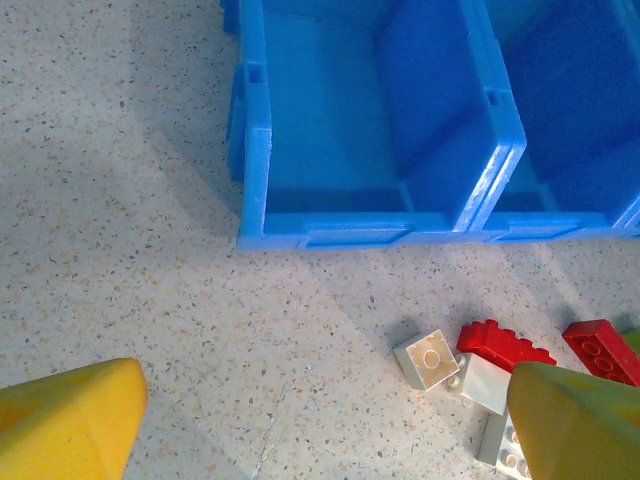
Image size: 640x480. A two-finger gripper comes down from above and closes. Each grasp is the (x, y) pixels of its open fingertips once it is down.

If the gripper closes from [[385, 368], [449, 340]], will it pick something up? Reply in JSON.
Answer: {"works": true}

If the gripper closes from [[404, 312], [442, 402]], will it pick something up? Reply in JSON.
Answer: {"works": true}

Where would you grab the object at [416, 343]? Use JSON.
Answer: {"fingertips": [[390, 310], [450, 409]]}

